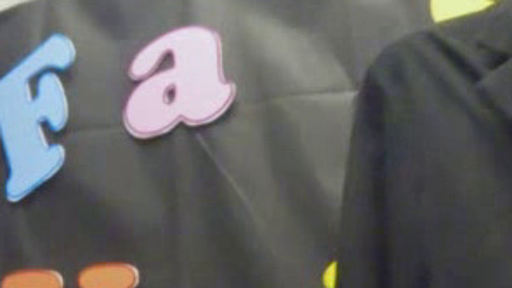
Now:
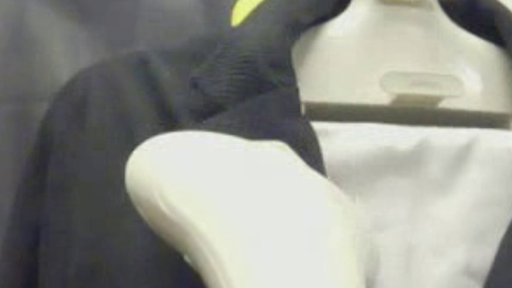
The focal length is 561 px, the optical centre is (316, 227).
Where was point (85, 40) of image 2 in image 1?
[308, 41]
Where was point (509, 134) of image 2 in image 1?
out of view
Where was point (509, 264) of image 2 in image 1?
out of view
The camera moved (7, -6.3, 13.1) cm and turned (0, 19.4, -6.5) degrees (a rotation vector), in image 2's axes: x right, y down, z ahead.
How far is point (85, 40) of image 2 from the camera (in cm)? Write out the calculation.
Same point in image 1: (308, 41)
Lens distortion: too large to triangulate
Depth by eye: about 73.6 cm
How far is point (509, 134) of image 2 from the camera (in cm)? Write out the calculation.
Same point in image 1: out of view, so can't triangulate
Depth by eye: about 28.6 cm
